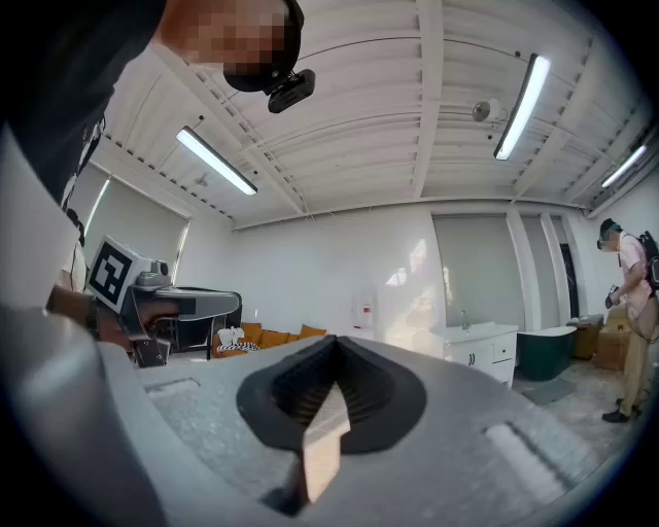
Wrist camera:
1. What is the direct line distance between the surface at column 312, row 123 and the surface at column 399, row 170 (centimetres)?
About 130.9 centimetres.
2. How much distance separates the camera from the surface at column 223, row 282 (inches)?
Its depth is about 123.3 inches.
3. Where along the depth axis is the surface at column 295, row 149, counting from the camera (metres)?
1.668 metres.
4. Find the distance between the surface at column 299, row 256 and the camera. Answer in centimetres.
It's roughly 274.4 centimetres from the lens.
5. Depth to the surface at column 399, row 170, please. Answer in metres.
I'd say 1.908 metres.
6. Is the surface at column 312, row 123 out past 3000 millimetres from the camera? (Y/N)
N
